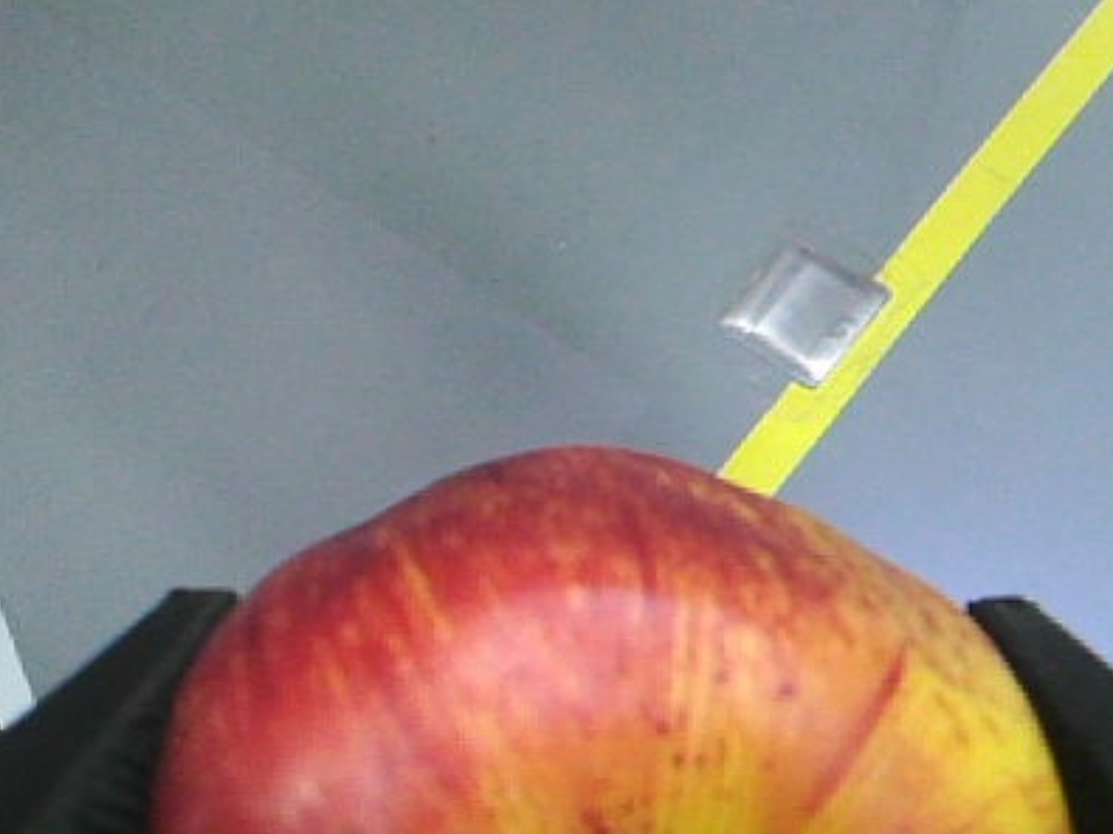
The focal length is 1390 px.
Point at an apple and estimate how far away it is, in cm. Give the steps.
Position in the image: (584, 764)
Edge pixels: (162, 757), (1049, 757)
Size in pixels = 1049 - 162 = 887 px
Actual size ~ 6.2 cm
Distance from the camera = focal length * actual size / size in pixels = 1390 * 6.2 / 887 = 9.7 cm
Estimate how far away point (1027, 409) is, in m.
1.156
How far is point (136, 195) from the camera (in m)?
1.669
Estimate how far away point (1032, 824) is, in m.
0.095
